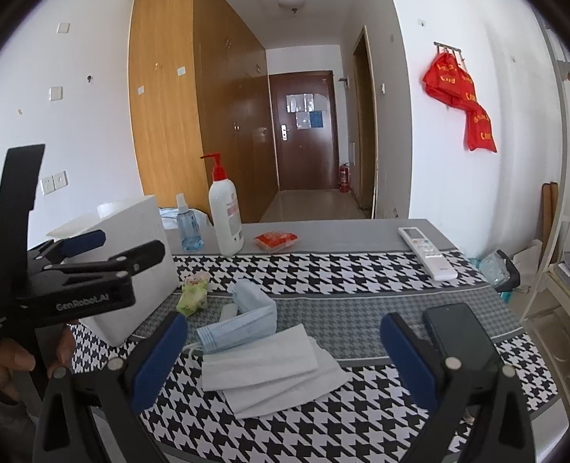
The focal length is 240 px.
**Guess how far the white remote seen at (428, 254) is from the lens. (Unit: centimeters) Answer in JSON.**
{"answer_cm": 34.9}

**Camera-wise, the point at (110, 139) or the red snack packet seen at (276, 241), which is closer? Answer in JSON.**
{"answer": "red snack packet seen at (276, 241)"}

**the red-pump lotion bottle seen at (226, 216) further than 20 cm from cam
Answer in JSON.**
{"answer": true}

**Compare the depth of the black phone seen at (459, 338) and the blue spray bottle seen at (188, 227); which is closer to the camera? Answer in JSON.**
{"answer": "black phone"}

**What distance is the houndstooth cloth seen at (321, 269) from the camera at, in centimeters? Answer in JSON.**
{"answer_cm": 38.1}

